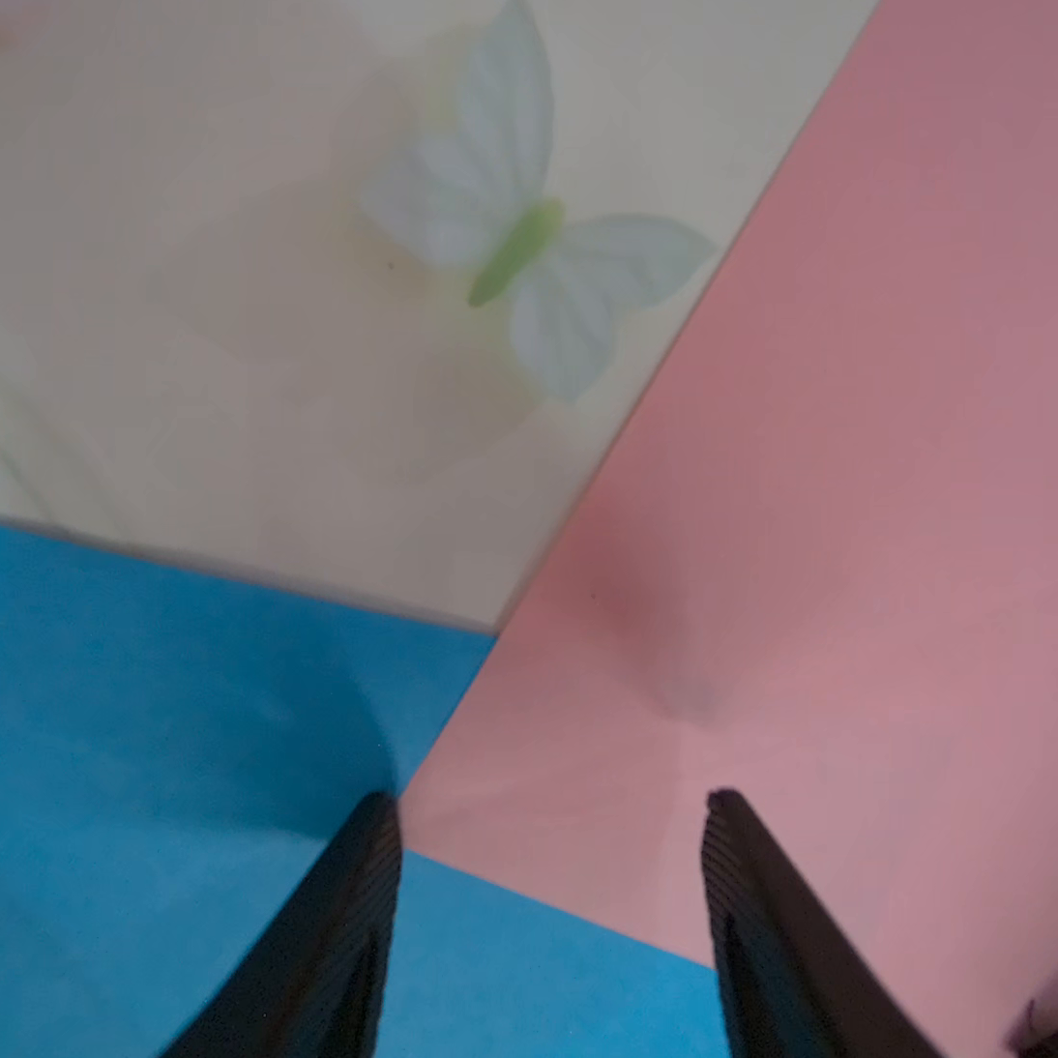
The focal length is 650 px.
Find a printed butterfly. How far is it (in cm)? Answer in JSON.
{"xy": [459, 197], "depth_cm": 8.4}
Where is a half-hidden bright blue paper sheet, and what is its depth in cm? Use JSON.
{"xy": [14, 761], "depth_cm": 8.4}
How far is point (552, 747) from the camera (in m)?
0.104
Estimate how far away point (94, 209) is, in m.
0.075
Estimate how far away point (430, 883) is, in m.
0.104
